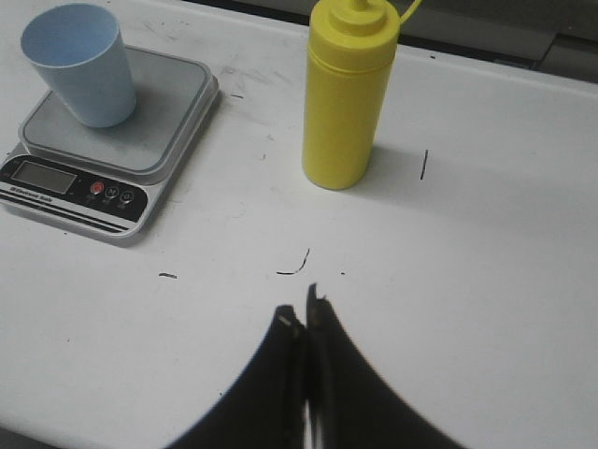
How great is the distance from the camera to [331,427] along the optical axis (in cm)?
6.5

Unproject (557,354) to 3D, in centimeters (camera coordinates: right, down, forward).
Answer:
(20.5, 11.1, 36.5)

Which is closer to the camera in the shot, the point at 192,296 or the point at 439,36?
the point at 192,296

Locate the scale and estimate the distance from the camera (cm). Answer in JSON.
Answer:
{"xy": [104, 159], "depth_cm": 40.8}

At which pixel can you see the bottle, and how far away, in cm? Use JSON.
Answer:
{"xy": [345, 104], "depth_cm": 33.9}

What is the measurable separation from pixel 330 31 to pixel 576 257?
29.6cm

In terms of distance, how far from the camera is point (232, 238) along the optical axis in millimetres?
412

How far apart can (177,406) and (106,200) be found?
0.599 ft

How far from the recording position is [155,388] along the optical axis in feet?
1.14

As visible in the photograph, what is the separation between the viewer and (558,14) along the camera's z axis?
0.46 m

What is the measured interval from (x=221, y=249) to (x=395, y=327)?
0.16 m

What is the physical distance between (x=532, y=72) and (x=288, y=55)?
0.910 feet

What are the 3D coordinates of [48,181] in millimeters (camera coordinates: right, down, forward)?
(-220, -28, 411)

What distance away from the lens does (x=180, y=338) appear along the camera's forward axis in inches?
14.41

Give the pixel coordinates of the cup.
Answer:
[79, 61]

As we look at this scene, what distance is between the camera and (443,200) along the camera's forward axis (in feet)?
1.44

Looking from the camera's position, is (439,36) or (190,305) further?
(439,36)

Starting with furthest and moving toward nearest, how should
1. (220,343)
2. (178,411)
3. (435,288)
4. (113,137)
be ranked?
(113,137) > (435,288) > (220,343) > (178,411)

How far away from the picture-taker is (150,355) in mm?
359

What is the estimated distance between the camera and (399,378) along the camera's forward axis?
0.35 metres
